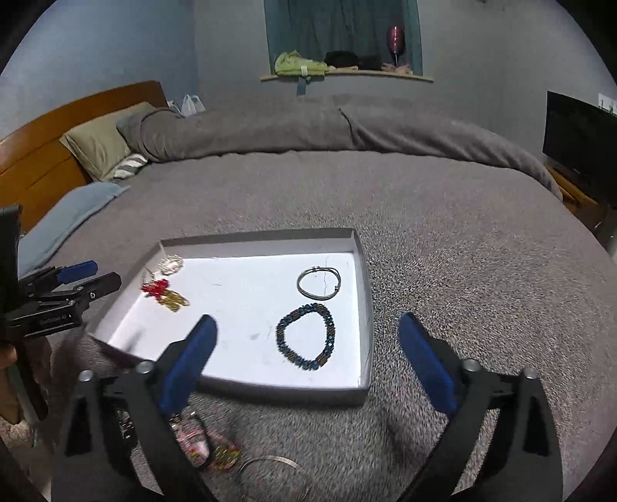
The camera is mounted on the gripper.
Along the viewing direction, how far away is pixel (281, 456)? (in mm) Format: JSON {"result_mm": 118}
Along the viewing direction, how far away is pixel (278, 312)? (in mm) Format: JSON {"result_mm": 229}
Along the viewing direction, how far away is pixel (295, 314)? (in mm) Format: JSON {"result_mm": 222}
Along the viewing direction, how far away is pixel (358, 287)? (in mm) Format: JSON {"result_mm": 234}
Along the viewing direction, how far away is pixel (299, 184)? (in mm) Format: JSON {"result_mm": 490}
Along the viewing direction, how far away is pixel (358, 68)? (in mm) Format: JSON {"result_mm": 1668}
